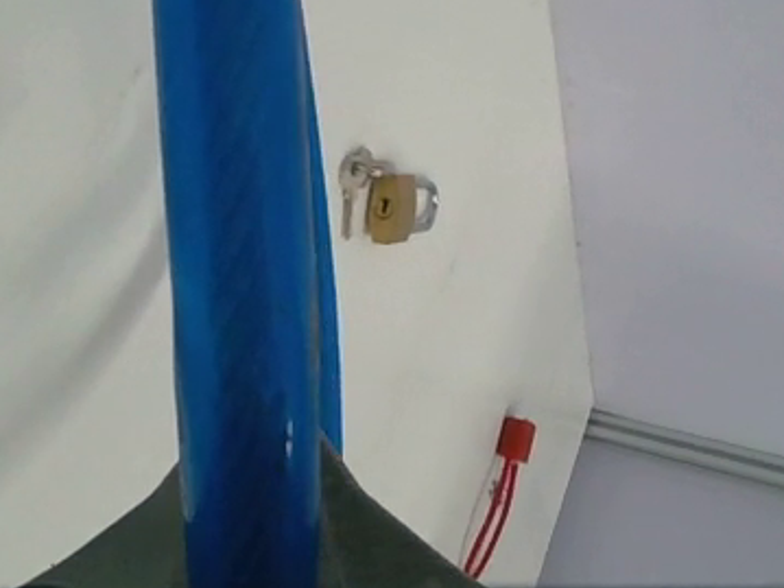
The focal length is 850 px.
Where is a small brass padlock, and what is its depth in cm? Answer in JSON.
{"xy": [402, 200], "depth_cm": 36.3}
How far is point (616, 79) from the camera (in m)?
0.567
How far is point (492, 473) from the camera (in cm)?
65.0
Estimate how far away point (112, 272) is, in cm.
23.3
